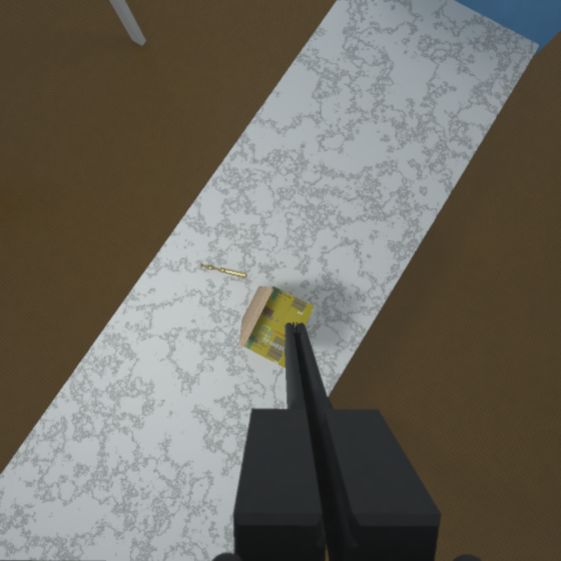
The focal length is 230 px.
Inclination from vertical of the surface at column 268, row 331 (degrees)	90
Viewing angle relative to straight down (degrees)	6
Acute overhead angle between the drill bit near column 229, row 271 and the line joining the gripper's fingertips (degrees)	13
